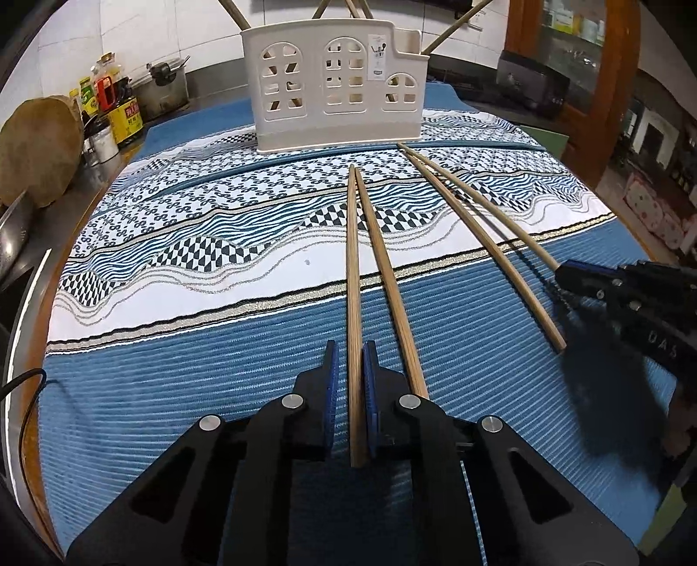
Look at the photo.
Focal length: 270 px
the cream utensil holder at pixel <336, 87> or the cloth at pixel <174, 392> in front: The cloth.
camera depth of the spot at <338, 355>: 12.2 centimetres.
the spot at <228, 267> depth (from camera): 16.3 centimetres.
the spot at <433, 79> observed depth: 73.8 centimetres.
